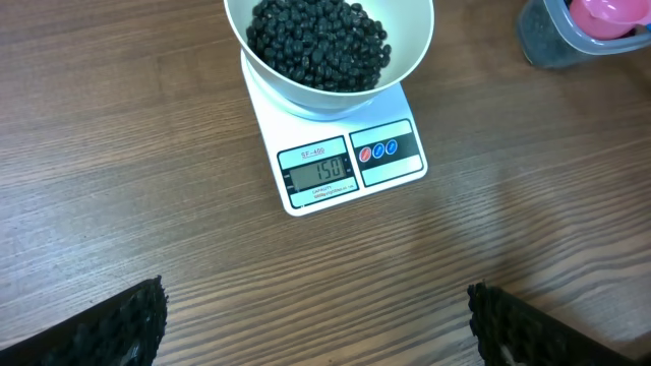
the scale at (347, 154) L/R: right
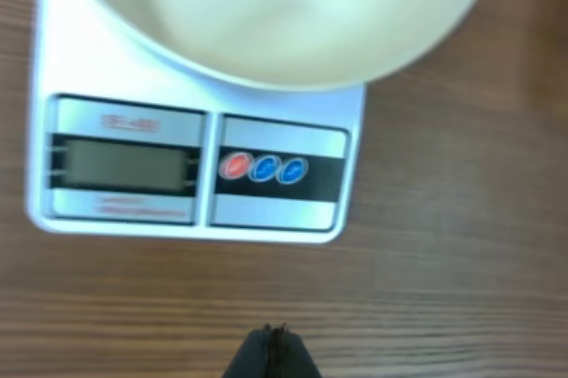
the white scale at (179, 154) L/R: left
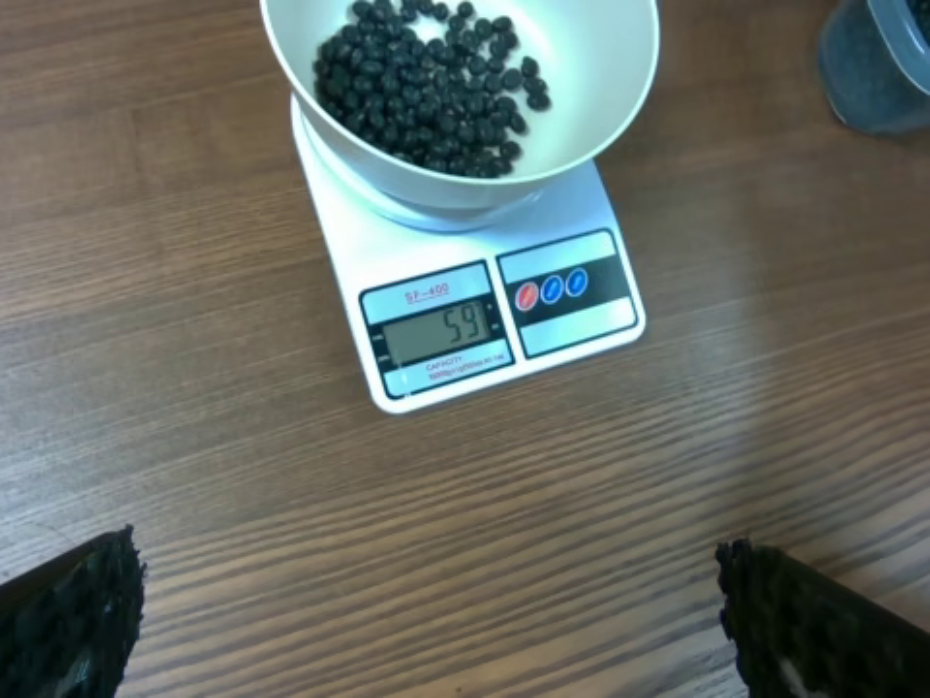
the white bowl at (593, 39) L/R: right
